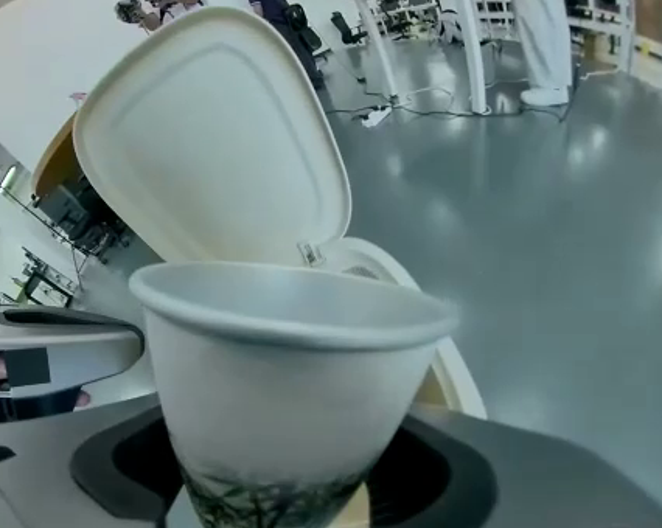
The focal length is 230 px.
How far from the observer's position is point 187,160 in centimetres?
16.8

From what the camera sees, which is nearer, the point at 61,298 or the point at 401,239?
the point at 401,239

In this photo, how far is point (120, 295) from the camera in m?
1.19

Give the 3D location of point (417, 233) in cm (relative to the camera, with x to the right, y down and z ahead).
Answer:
(26.2, -9.2, 72.5)

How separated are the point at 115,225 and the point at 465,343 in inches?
113.97

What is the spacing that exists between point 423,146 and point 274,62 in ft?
3.37

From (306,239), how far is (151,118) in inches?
7.17

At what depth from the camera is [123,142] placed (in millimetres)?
130

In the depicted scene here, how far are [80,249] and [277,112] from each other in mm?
3313

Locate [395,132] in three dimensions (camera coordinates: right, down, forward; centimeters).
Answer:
(34.1, -65.3, 113.7)

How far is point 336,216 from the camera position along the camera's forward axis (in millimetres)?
246

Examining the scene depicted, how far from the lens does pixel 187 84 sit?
0.13 meters

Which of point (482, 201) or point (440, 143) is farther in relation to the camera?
point (440, 143)

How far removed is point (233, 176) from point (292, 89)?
8.8 cm

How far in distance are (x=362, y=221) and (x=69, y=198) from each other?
2.83 meters

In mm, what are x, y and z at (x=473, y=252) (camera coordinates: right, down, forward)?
(389, -35, 628)

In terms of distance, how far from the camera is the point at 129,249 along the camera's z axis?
1593 mm

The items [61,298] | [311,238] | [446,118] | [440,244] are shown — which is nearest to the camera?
[311,238]

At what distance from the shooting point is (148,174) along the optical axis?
160mm

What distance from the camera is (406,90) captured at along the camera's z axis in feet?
4.88

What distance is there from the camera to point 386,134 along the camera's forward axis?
1.16m

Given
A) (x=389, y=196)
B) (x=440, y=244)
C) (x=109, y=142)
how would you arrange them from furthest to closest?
(x=389, y=196)
(x=440, y=244)
(x=109, y=142)

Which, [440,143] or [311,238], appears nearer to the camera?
[311,238]
